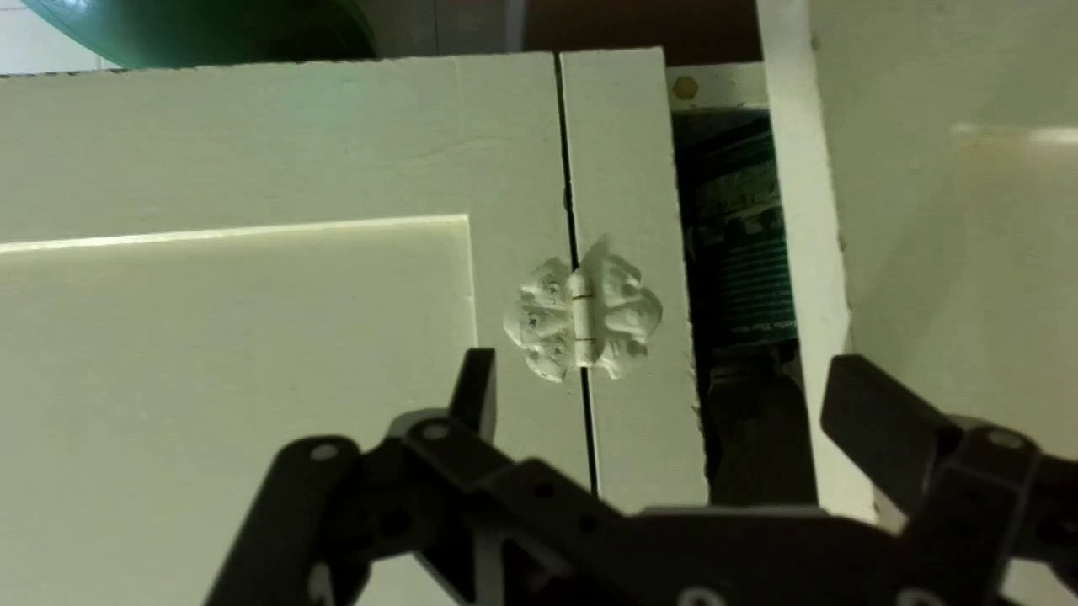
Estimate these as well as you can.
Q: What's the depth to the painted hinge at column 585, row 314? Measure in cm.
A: 25.0 cm
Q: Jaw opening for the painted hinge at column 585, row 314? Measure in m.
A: 0.040 m
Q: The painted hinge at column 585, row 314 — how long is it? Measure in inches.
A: 2.6 in
